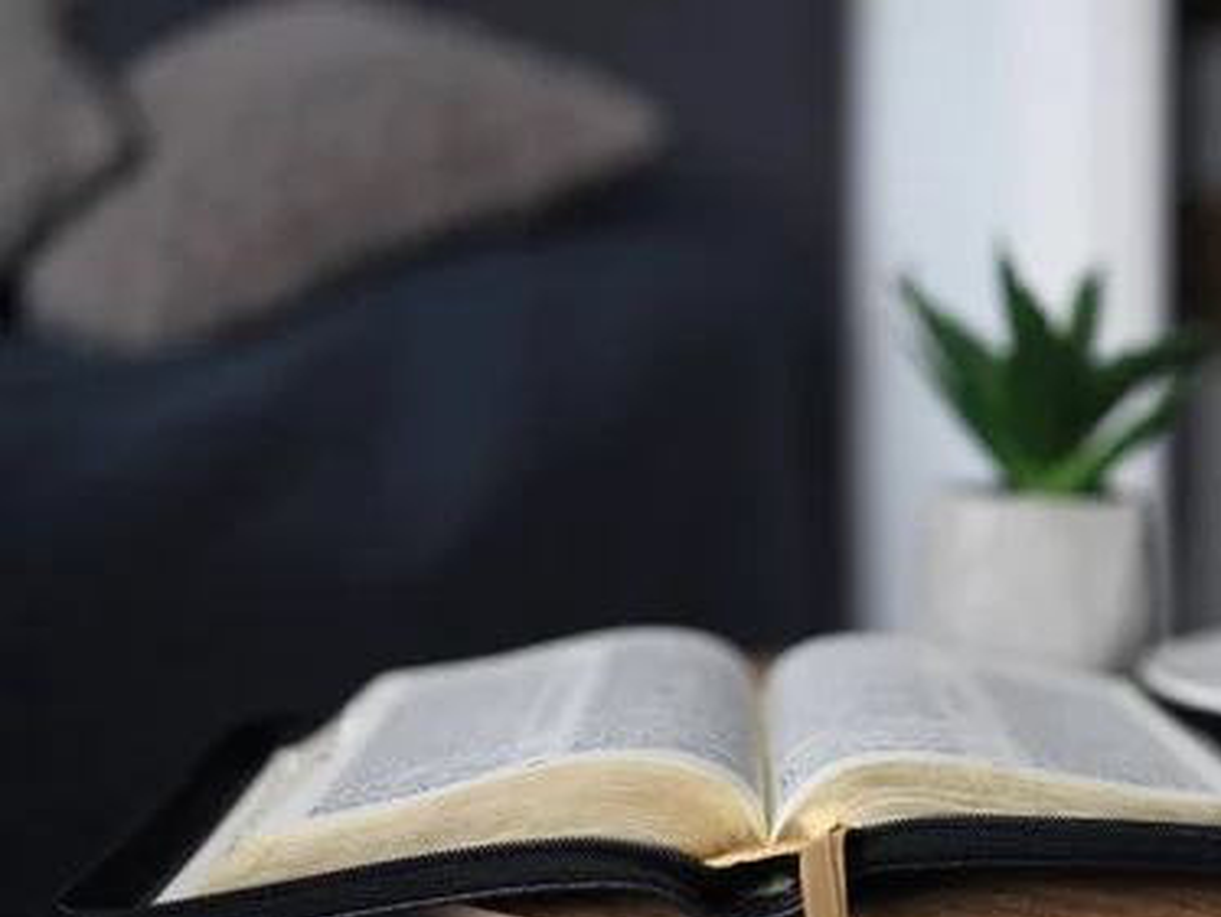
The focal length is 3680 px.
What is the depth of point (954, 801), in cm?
84.9
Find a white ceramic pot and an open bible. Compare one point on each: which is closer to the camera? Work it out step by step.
White ceramic pot: at (1043, 579), depth: about 109.2 cm
Open bible: at (713, 788), depth: about 85.5 cm
Comparison: 85.5 < 109.2
Closer to the camera: open bible
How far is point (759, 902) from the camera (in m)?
0.83
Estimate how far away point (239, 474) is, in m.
1.31
